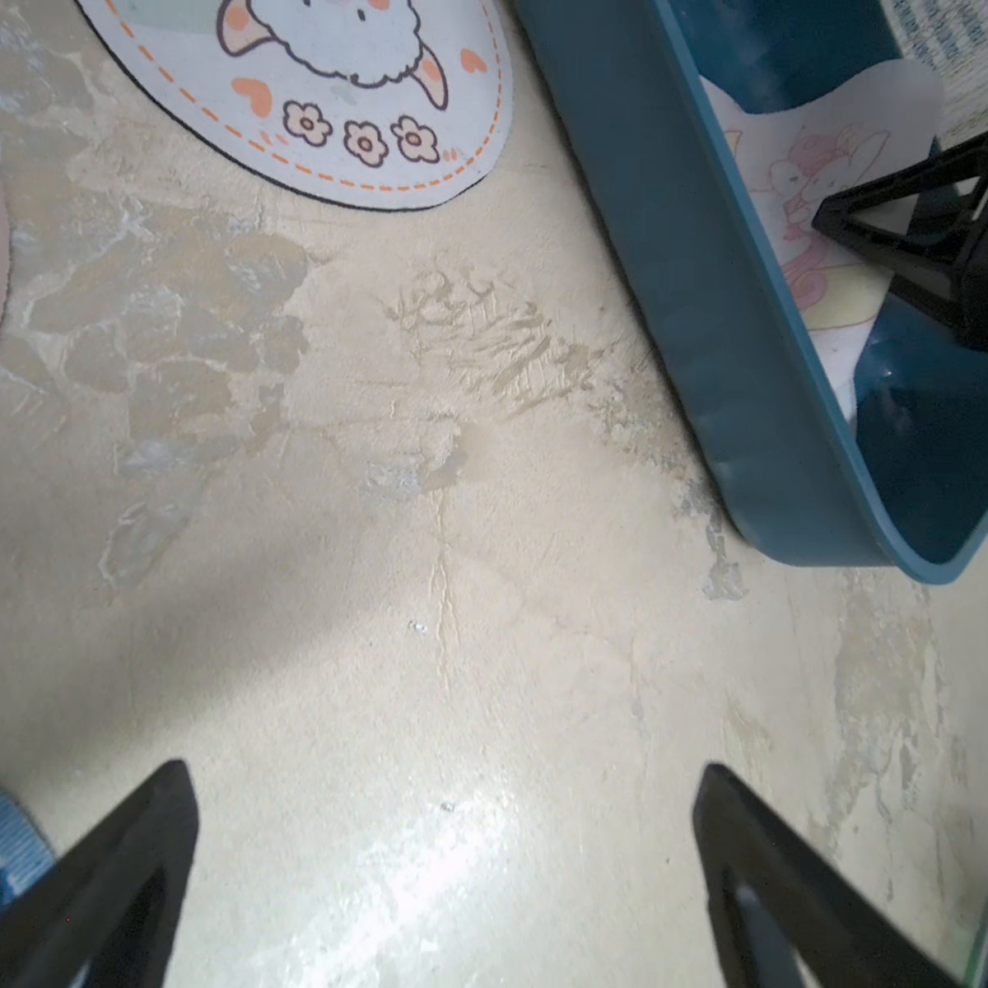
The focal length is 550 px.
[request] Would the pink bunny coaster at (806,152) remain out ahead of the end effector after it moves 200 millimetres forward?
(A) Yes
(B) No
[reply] (A)
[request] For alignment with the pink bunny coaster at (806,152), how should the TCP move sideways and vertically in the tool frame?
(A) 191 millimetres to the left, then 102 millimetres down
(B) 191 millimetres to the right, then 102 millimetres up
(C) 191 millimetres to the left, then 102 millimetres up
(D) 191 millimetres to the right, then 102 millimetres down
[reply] (B)
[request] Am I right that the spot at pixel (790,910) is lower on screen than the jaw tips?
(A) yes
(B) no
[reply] (A)
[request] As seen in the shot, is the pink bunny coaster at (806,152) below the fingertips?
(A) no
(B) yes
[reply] (A)
